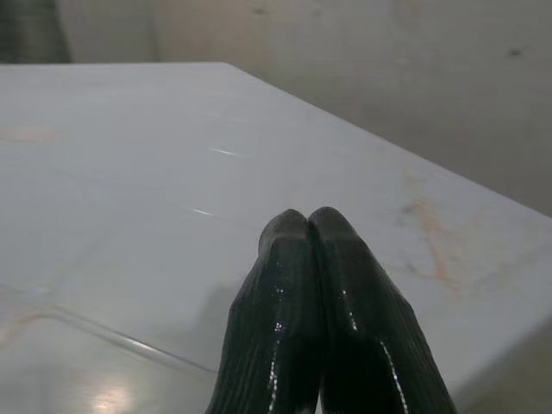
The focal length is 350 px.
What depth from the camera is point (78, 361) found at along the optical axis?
15.8 centimetres

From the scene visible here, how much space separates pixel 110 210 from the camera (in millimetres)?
265

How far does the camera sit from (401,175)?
346 millimetres

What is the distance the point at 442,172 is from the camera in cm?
35.7

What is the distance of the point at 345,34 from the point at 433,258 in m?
0.673

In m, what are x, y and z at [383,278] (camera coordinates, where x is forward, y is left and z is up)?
(0.068, -0.021, -0.015)

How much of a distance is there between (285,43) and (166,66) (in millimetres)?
280

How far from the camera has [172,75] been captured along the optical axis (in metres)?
0.800

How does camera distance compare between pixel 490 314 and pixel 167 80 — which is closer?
pixel 490 314

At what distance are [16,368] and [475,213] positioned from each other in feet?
1.042

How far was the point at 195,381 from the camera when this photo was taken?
0.155 m

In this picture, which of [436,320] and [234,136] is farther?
[234,136]

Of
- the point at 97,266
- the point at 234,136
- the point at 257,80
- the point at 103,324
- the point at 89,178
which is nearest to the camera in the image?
the point at 103,324

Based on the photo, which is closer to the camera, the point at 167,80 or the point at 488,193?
the point at 488,193

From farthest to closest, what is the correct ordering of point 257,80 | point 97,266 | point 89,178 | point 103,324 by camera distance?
1. point 257,80
2. point 89,178
3. point 97,266
4. point 103,324

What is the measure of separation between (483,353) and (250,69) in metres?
0.867

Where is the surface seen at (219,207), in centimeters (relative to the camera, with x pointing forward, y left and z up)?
(27.9, 4.4, -0.4)

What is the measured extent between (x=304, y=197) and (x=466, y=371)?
17.0cm

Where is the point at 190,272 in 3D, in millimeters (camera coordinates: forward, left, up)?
(212, 51, -43)

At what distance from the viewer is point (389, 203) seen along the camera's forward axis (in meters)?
0.296

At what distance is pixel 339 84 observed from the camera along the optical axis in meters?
0.791

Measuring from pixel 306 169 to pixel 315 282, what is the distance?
28.6 cm

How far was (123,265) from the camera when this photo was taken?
21.4cm
